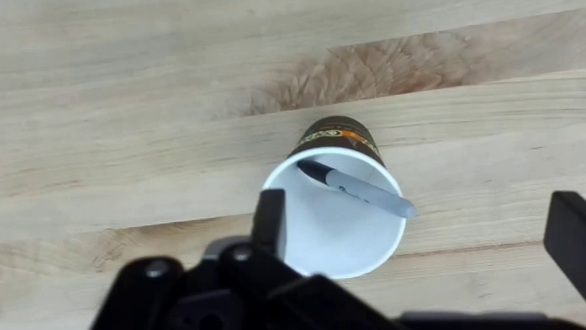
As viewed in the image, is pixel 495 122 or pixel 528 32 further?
pixel 495 122

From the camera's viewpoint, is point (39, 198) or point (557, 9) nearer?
point (557, 9)

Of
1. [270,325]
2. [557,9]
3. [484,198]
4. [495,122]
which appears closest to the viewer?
[270,325]

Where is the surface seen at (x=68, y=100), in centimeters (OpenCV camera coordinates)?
(-17.7, -5.1, 39.7)

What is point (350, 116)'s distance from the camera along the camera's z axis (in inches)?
14.71

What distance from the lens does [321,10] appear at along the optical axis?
1.133 feet

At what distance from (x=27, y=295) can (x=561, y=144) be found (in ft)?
1.623

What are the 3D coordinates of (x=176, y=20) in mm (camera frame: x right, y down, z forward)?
(-85, -106, 361)

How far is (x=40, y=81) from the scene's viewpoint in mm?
393

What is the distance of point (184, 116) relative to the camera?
390 millimetres

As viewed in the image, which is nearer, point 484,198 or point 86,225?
point 484,198

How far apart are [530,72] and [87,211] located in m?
0.380

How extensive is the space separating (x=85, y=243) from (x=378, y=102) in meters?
0.289

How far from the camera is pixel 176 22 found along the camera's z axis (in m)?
0.361

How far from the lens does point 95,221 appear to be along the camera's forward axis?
0.440m

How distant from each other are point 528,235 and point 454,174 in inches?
3.38

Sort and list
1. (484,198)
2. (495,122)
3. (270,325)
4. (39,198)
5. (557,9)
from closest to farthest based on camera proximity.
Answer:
(270,325) → (557,9) → (495,122) → (484,198) → (39,198)

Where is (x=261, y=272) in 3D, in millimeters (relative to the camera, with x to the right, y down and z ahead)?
(-7, 24, 109)

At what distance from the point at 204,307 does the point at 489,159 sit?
1.039ft

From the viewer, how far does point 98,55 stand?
0.379 m

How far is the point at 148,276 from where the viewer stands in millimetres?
106

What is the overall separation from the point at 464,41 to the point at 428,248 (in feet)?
0.580

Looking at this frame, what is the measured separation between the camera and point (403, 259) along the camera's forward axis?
42.0cm
